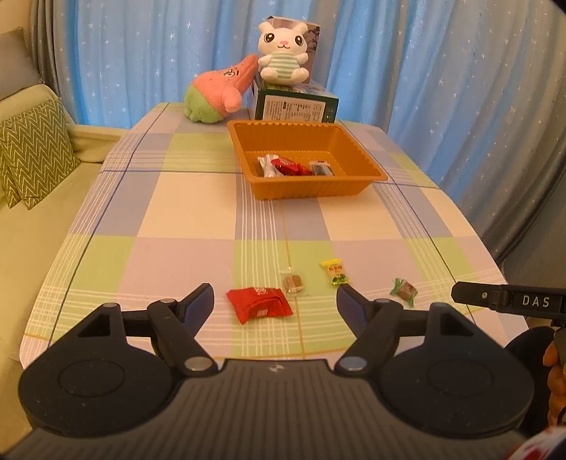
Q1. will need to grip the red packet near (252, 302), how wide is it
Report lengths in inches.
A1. 1.4 inches wide.

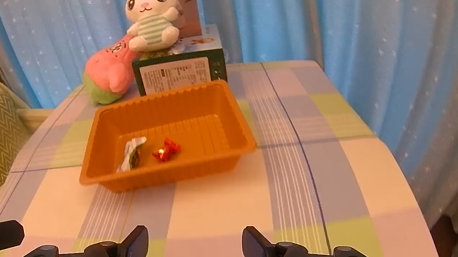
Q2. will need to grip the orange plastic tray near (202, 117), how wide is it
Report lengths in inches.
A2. 10.8 inches wide.

